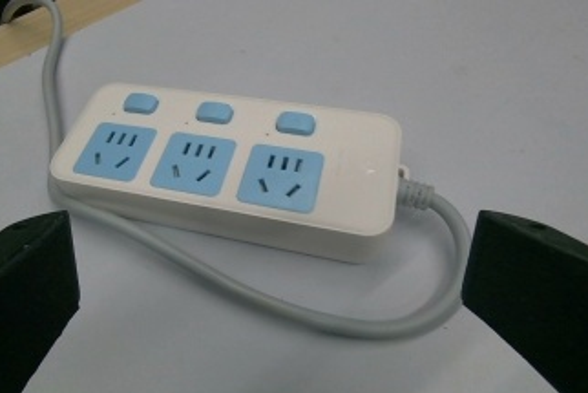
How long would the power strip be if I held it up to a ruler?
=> 16.5 centimetres
